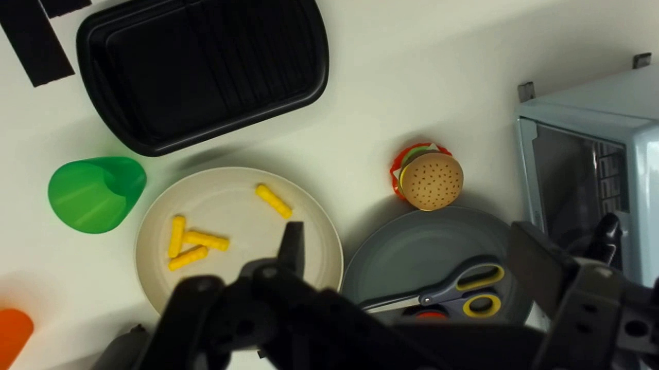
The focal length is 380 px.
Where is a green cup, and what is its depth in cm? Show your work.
Pixel: (87, 198)
Edge pixels: (97, 157), (97, 234)
Size in pixels = 234 − 157 = 77 px
Actual size ≈ 8.2 cm
Distance = focal length × actual size / size in pixels = 380 × 8.2 / 77 = 40.5 cm
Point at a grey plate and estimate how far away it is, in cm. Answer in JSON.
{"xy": [406, 252], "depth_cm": 49.0}
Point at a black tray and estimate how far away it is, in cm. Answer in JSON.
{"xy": [206, 67], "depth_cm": 41.7}
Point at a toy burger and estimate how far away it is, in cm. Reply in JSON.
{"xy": [432, 179], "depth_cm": 40.4}
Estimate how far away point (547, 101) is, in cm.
38.7
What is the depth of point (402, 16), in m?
0.41
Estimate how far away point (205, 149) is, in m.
0.45
